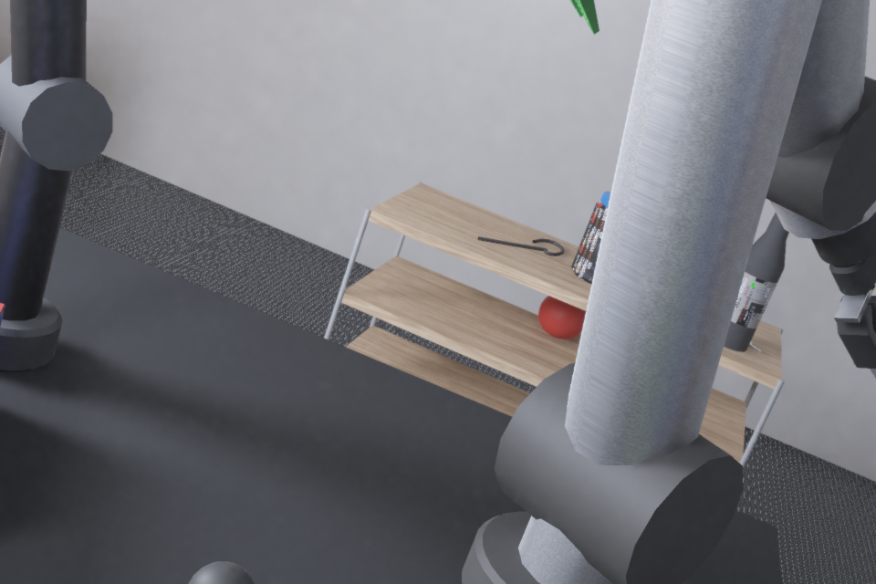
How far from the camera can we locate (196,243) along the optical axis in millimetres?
3487

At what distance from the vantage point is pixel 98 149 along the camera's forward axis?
80.5cm

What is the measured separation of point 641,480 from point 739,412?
4.202 feet

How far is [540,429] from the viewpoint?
2.406ft

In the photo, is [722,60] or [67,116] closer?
[722,60]

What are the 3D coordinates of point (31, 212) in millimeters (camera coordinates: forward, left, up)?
(809, 284, 56)

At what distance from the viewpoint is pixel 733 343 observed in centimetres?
171.8

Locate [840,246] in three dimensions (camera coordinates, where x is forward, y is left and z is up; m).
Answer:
(0.890, -0.309, 0.035)

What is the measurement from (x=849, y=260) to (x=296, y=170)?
3024mm

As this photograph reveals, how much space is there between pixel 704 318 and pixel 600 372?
0.232ft

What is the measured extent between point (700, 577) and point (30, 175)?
1.898 ft

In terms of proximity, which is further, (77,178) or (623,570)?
(77,178)

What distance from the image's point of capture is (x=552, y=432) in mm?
727

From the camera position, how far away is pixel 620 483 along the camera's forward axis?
27.21 inches

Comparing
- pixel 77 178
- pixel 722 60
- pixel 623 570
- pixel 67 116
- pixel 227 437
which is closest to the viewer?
pixel 722 60

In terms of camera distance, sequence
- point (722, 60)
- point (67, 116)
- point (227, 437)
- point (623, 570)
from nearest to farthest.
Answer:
point (722, 60) < point (623, 570) < point (67, 116) < point (227, 437)

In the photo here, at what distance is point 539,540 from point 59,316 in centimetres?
39.8

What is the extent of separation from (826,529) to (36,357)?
2646 mm

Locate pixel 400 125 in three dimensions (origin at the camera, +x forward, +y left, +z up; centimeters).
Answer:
(366.1, 12.0, 52.6)

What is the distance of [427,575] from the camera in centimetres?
77.6

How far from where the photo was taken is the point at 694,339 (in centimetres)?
65.2

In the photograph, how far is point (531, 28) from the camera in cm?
347.8

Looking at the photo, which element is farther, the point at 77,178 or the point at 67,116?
the point at 77,178
